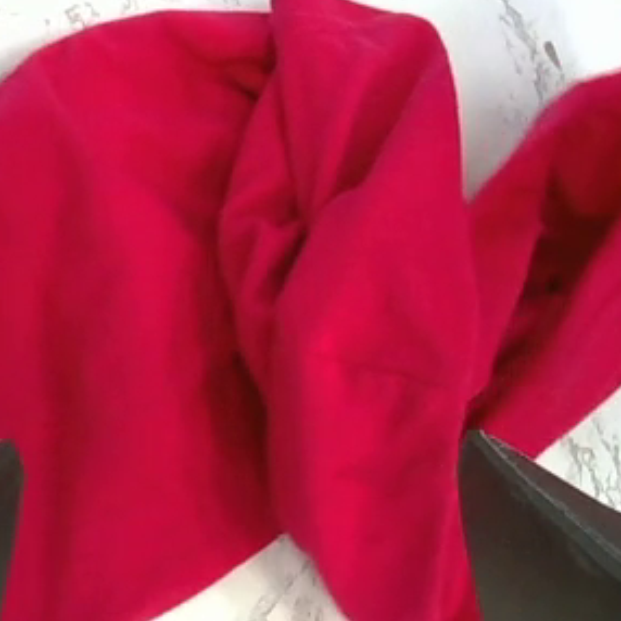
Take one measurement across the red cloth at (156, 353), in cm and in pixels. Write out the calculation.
Physical size ≈ 19.2 cm
Opposite edges: (123, 22), (181, 599)
Size in pixels = sqrt((181 - 123)^2 + (599 - 22)^2) = 580 px
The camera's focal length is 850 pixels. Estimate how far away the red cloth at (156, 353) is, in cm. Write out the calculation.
Distance = focal length * physical size / size in pixels = 850 * 19.2 / 580 = 28.1 cm
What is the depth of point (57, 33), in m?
0.290
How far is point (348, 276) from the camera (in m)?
0.257
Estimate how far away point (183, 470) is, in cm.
27.5
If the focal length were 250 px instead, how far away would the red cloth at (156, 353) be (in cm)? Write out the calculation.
Distance = focal length * physical size / size in pixels = 250 * 19.2 / 580 = 8.3 cm
